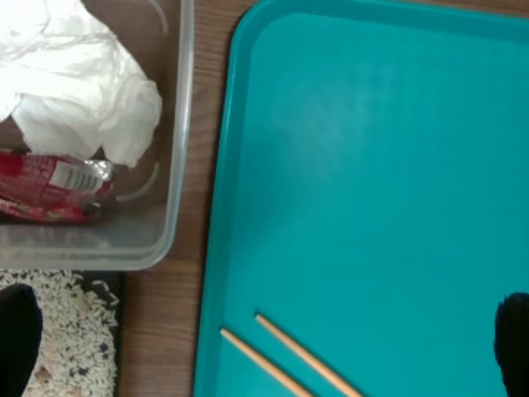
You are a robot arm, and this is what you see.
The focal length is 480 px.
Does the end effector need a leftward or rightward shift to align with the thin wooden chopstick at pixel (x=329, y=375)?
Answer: right
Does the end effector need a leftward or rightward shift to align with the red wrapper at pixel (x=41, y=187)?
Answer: left
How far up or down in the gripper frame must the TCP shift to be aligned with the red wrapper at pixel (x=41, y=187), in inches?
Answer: 3.6 inches down
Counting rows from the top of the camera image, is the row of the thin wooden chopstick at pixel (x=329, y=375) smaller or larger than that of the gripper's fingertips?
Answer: larger
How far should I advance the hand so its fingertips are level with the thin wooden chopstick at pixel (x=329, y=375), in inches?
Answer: 6.6 inches
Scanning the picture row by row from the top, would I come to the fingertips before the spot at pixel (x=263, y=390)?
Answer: yes
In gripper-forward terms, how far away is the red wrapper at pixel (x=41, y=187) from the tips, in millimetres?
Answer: 195 millimetres
